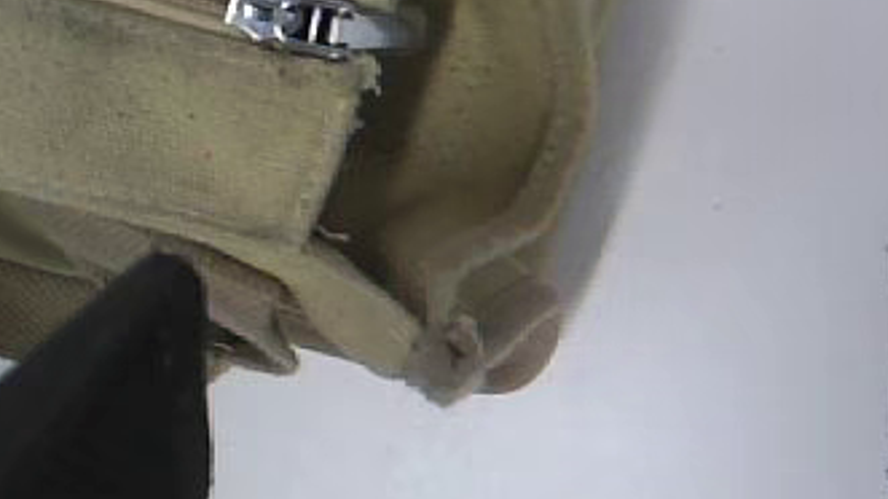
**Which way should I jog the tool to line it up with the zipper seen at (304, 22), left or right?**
left

